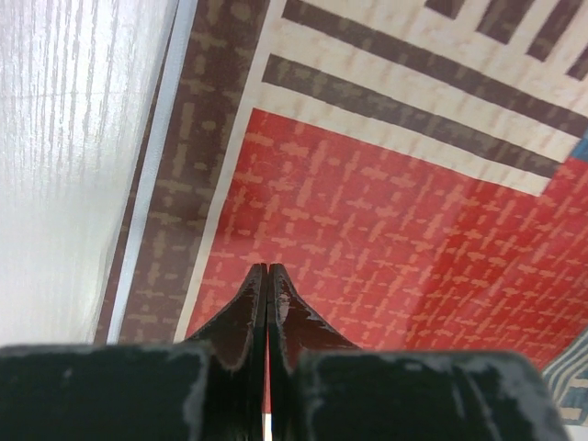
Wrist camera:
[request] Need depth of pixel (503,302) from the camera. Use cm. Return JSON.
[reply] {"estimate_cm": 22.0}
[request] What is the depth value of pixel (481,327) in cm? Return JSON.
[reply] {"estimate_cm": 22.8}
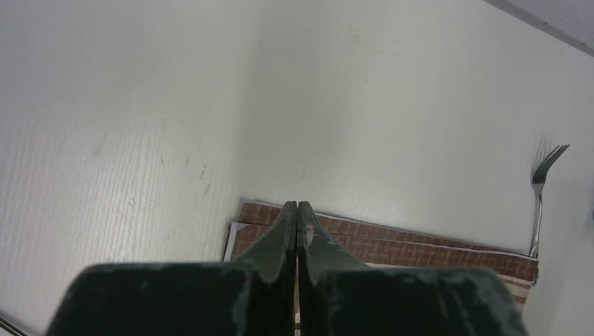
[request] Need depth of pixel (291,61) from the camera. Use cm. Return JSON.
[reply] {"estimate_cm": 27.1}
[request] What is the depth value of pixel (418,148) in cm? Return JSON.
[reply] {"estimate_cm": 32.7}
